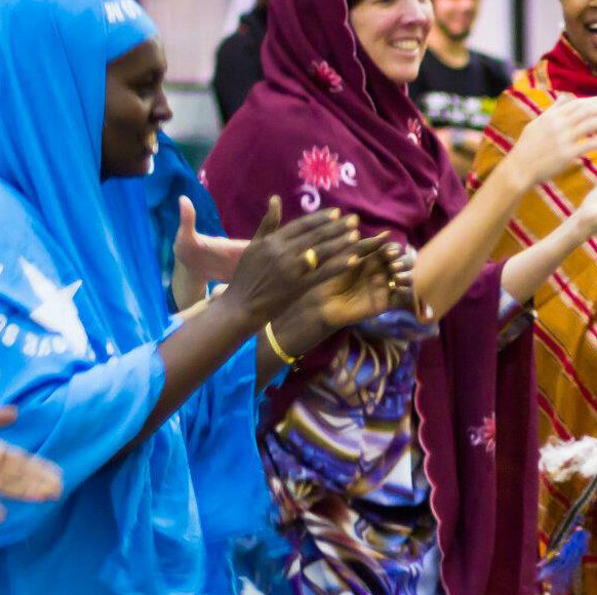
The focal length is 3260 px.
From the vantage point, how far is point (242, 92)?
912 cm

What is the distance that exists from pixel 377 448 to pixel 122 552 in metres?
1.38

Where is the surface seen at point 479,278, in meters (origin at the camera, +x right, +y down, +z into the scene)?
(0.32, -0.03, 5.69)

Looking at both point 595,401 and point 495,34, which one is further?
point 495,34

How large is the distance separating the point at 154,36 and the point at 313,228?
39 cm

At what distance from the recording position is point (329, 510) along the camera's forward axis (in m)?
5.53

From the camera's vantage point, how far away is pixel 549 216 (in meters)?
6.39

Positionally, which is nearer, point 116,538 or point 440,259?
point 116,538

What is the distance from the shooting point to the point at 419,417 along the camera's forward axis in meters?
5.63

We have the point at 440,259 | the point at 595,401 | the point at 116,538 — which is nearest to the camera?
the point at 116,538

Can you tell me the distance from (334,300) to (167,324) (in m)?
0.25

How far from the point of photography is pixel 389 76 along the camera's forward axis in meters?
5.68

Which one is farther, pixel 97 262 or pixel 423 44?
pixel 423 44

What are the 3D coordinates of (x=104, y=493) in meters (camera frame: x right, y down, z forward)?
(-0.25, 0.26, 4.24)

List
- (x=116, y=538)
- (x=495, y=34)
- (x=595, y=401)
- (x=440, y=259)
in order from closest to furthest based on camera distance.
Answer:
(x=116, y=538) < (x=440, y=259) < (x=595, y=401) < (x=495, y=34)

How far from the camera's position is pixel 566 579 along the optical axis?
6505 millimetres

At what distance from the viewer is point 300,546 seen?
5.54m

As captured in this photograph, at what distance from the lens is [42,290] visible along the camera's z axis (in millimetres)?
4064

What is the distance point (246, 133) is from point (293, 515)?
69 cm

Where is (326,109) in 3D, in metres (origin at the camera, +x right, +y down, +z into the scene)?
(0.05, -0.33, 5.68)

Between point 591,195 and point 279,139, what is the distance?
583 mm

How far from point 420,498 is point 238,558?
0.65 m

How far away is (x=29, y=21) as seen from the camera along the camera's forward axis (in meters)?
4.31
